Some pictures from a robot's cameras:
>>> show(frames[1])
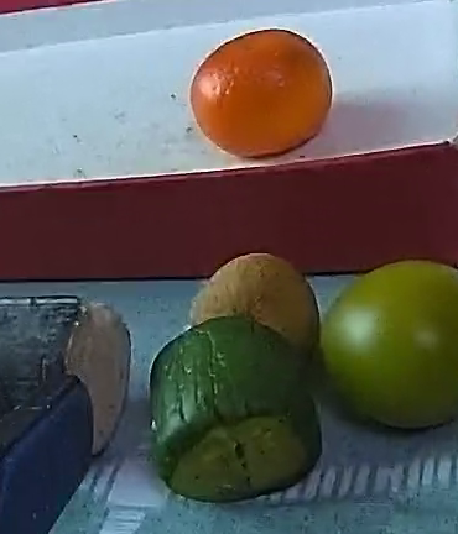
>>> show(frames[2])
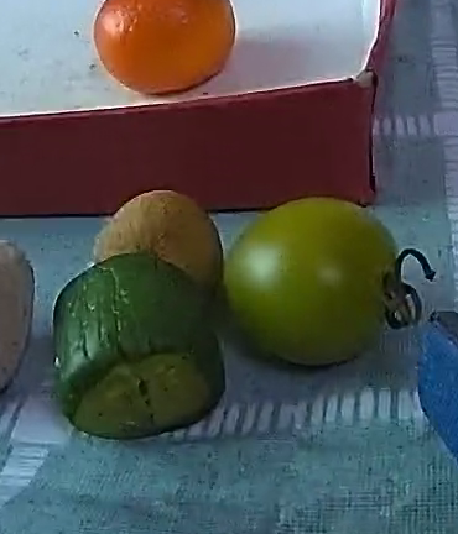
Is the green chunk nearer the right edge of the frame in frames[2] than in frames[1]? no
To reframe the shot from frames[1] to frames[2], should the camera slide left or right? right
